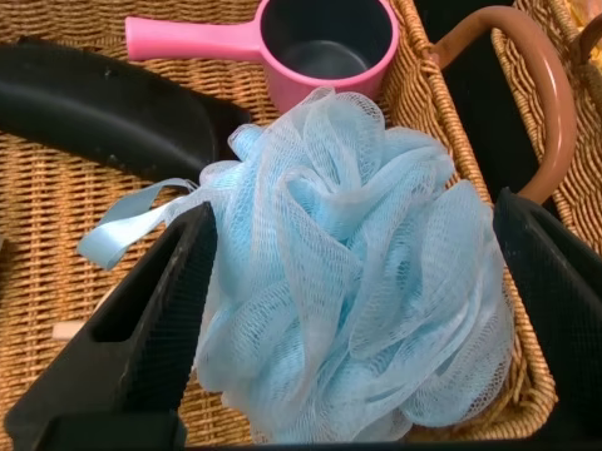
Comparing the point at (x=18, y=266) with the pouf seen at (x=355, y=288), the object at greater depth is the point at (x=18, y=266).
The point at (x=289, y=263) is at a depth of 11.4 cm.
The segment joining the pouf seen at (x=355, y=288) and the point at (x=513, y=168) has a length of 23.6 cm.
